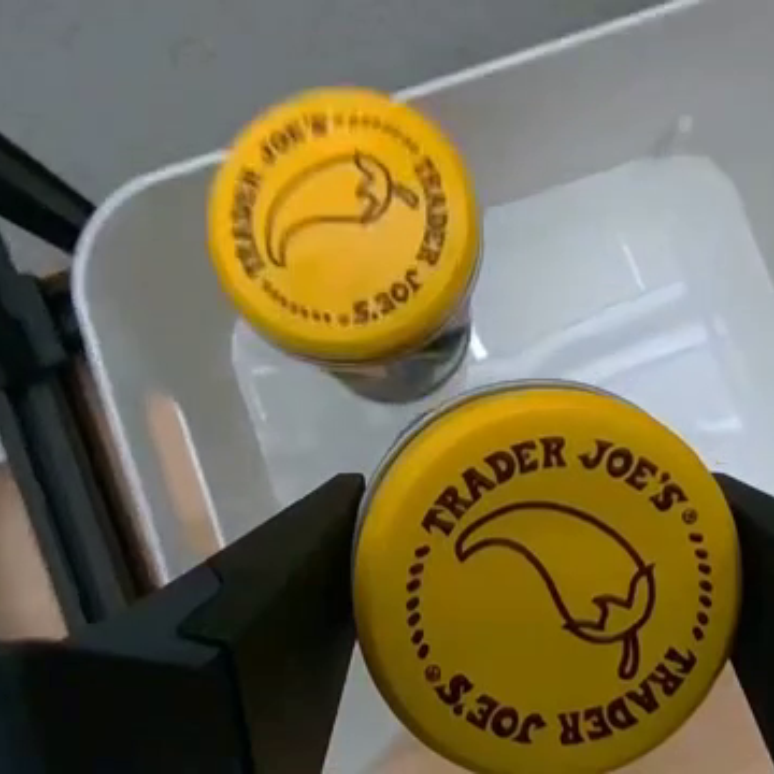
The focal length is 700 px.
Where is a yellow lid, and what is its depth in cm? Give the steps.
Location: (547, 570)
Opposite edges: (355, 578), (738, 578)
Apparent span = 738 - 355 = 383 px
Physical span ≈ 4.5 cm
Depth = focal length * physical span / apparent span = 700 * 4.5 / 383 = 8.2 cm
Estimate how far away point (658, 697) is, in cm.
8.1
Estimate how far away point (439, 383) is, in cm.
21.9
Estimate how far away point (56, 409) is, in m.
0.210
